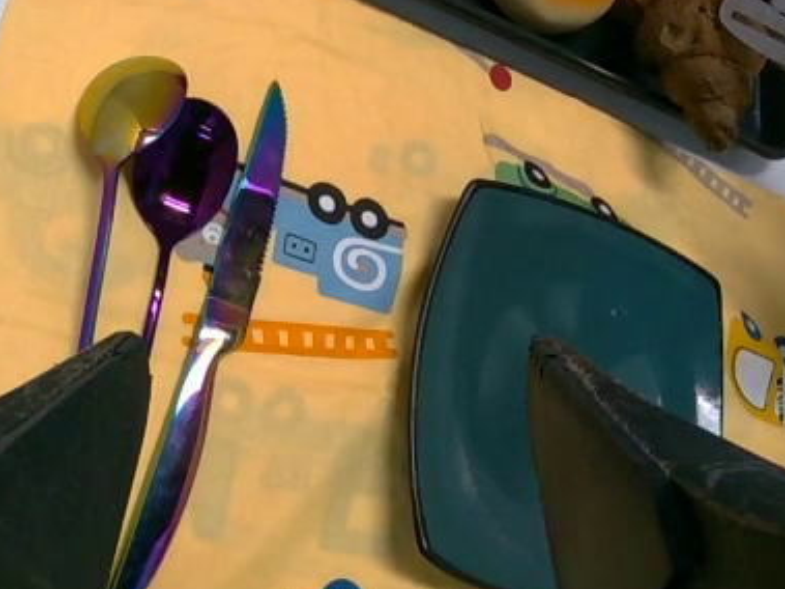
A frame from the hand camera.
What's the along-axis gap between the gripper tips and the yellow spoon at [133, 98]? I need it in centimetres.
16.4 centimetres along the approach axis.
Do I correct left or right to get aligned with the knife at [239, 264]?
Going by the photo, left.
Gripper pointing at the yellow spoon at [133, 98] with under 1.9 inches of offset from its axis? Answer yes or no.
No.
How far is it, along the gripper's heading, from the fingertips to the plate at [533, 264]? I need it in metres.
Approx. 0.160 metres.
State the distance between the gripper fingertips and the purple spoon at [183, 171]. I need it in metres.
The purple spoon at [183, 171] is 0.181 metres away.
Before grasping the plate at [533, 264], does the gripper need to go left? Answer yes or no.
No.
